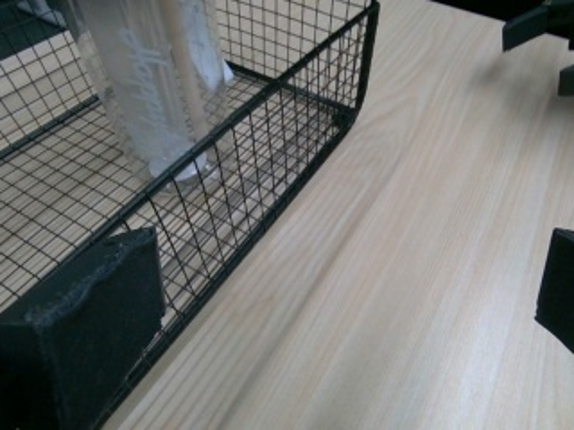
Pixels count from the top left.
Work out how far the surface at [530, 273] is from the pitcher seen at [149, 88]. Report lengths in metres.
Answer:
roughly 0.256m
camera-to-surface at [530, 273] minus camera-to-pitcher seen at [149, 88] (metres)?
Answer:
roughly 0.038m
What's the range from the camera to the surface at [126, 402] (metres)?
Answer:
roughly 0.206m
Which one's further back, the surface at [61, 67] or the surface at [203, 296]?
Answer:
the surface at [61, 67]
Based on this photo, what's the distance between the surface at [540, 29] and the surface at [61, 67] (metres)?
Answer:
roughly 0.439m
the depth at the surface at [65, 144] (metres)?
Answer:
roughly 0.329m
